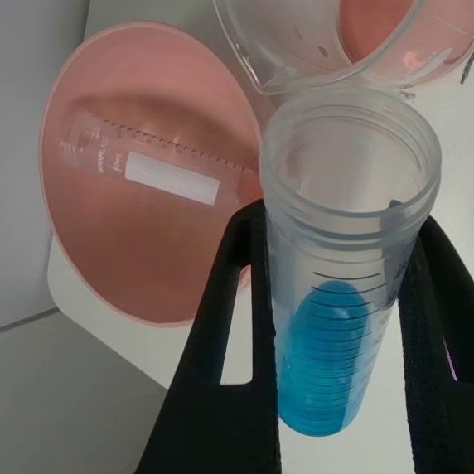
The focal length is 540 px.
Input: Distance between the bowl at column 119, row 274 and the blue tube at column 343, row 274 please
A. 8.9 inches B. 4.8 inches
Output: A
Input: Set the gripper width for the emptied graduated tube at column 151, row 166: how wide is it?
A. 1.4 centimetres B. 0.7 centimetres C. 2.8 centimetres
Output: C
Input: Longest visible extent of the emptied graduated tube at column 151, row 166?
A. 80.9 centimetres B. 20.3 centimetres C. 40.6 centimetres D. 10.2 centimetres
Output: D
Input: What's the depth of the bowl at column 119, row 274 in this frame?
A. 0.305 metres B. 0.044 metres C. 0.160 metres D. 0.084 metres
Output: A
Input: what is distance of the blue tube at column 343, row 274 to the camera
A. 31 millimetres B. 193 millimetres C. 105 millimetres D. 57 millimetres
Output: C
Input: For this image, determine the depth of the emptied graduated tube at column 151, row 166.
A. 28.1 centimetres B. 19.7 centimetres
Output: A
